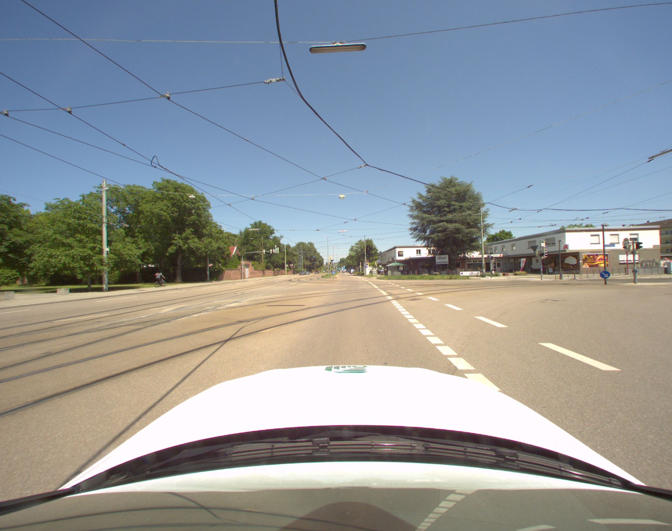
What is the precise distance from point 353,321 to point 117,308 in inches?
460

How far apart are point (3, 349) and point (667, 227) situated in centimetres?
13105

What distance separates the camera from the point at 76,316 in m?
10.2

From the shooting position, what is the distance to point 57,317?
10.1 m

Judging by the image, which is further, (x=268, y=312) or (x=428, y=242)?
(x=428, y=242)

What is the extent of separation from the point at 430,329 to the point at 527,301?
24.7 feet

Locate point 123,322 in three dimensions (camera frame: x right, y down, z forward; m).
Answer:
(-6.89, 1.84, 8.64)

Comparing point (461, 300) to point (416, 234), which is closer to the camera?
point (461, 300)

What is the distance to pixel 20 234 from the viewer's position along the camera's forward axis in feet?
81.7

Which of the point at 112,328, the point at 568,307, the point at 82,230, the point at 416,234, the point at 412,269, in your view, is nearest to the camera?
the point at 112,328

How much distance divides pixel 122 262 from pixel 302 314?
1046 inches

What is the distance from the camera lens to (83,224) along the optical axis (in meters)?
24.0

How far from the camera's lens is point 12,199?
25709mm

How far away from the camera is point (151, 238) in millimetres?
40335

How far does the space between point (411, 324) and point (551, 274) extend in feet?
152

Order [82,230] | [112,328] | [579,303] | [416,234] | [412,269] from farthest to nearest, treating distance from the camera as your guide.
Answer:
1. [412,269]
2. [416,234]
3. [82,230]
4. [579,303]
5. [112,328]

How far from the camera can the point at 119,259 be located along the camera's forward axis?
2565 centimetres

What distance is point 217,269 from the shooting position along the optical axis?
42.7 meters

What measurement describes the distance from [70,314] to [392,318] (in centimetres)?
1294

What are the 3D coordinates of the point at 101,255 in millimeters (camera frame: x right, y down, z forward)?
(-21582, -884, 24608)

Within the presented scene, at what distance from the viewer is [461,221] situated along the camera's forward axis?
44.3 m

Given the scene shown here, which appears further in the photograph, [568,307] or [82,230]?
[82,230]

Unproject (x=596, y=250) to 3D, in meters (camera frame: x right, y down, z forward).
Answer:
(39.59, -2.27, 38.39)
